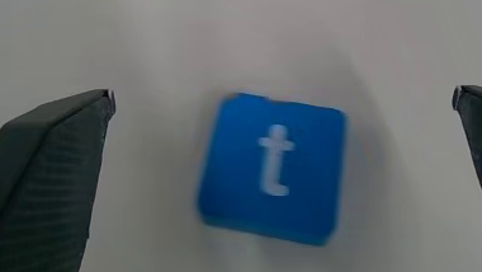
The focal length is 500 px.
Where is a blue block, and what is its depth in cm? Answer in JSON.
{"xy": [273, 172], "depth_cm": 12.5}
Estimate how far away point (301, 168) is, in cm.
12.5
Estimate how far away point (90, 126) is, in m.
0.09
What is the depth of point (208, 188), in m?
0.12
